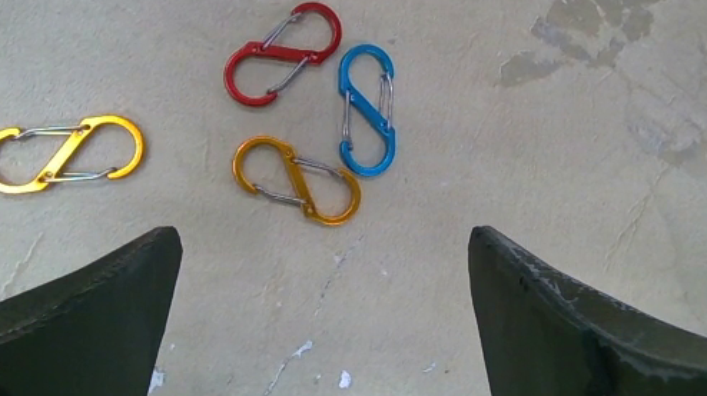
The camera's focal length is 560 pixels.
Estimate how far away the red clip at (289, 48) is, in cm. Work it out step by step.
Physical span ≈ 5.1 cm
Opposite edges: (230, 94), (334, 14)
Span in pixels = sqrt((334 - 230)^2 + (94 - 14)^2) = 131 px
Distance = focal length * physical span / span in pixels = 560 * 5.1 / 131 = 21.8 cm
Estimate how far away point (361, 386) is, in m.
0.221
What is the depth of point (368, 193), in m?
0.224
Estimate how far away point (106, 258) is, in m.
0.116
